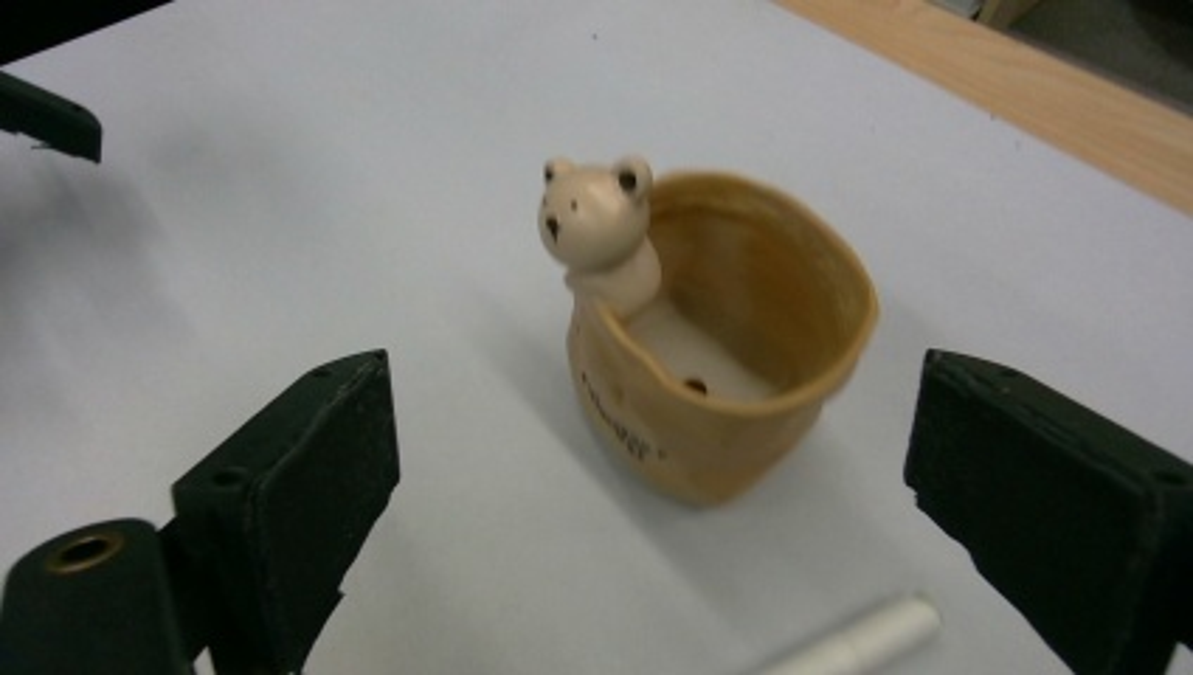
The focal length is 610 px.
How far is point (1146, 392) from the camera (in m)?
0.21
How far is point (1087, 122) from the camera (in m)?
0.31
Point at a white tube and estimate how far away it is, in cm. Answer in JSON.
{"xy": [893, 628], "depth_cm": 17.0}
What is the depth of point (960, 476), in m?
0.08
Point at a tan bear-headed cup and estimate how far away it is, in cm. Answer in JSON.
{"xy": [707, 375], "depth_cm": 22.4}
